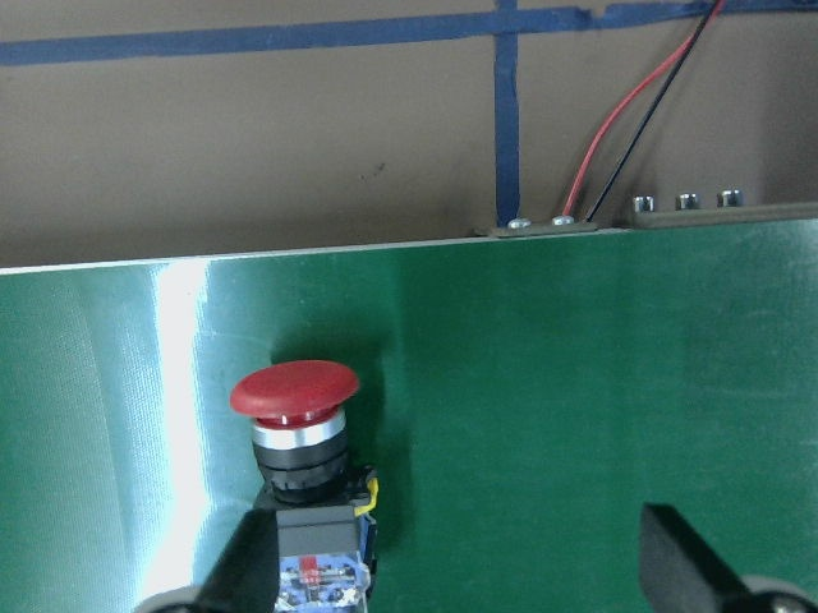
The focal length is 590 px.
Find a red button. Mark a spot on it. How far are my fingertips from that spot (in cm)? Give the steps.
Where the fingertips would meet: pixel (456, 524), depth ≈ 16.0 cm
Red button: pixel (290, 395), depth ≈ 17.8 cm
Forward = object depth - fingertip depth = 17.8 - 16.0 = 1.8 cm
Right of the fingertips ≈ -4.9 cm
Down from the fingertips ≈ -3.2 cm
Distance = √(forward² + right² + down²) = √(1.8² + (-4.9)² + (-3.2)²) = 6.1 cm
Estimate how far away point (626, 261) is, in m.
0.192
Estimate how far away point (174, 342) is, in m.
0.201
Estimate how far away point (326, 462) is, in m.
0.184
